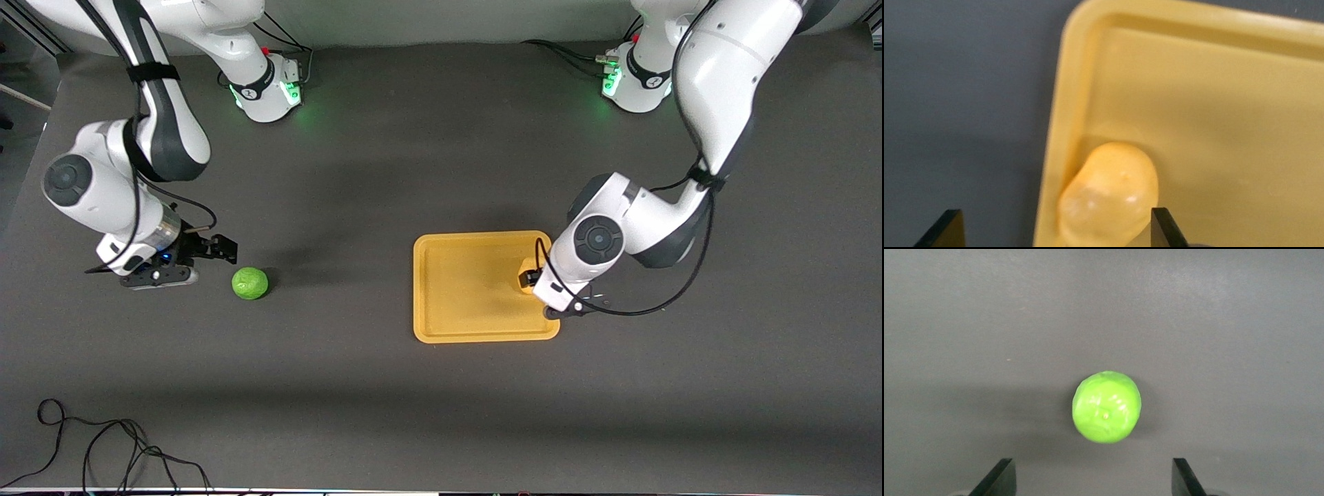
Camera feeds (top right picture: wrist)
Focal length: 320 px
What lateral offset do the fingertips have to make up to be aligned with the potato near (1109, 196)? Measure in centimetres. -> right: 3.2
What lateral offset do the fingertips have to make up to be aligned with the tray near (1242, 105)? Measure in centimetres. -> right: 13.8
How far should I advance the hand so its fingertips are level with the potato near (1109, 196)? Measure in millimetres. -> 59
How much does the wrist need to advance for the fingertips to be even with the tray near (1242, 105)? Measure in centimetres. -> 9.1
